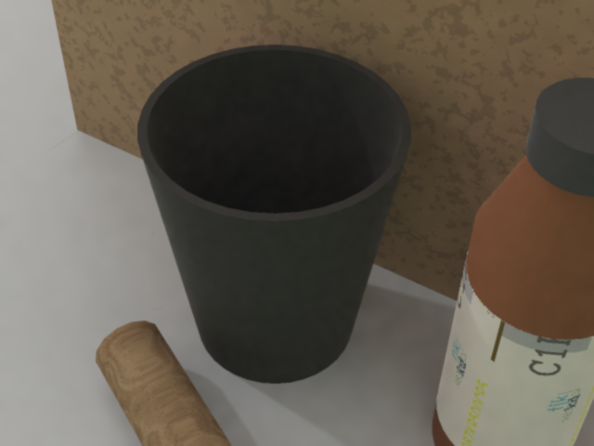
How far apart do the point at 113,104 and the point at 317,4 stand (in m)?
0.132

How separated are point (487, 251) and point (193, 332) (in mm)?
144

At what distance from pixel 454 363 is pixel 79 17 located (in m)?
0.212

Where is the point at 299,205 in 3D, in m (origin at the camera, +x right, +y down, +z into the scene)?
(0.001, -0.007, 0.358)

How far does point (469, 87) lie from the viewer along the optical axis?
0.300 m

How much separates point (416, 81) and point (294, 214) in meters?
0.076

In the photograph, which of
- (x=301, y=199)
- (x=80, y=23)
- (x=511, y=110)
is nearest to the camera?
(x=511, y=110)

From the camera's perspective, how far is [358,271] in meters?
0.303

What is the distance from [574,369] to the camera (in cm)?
26.0

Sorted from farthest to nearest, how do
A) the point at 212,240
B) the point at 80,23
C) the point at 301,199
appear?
the point at 80,23
the point at 301,199
the point at 212,240

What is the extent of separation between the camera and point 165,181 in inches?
10.71

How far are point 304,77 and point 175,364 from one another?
108 mm

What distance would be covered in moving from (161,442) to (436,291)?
0.428ft

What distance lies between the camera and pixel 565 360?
0.256m

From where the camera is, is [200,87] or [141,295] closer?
[200,87]

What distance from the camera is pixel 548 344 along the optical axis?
0.251 metres

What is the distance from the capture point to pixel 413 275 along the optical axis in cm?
37.2

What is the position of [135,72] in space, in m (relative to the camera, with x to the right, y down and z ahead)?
(-0.067, -0.062, 0.388)

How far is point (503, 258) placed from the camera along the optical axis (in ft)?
0.800

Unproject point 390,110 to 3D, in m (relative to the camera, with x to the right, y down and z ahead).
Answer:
(0.030, -0.036, 0.302)

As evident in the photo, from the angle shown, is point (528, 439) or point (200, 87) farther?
point (200, 87)

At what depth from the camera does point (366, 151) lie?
32.3 centimetres
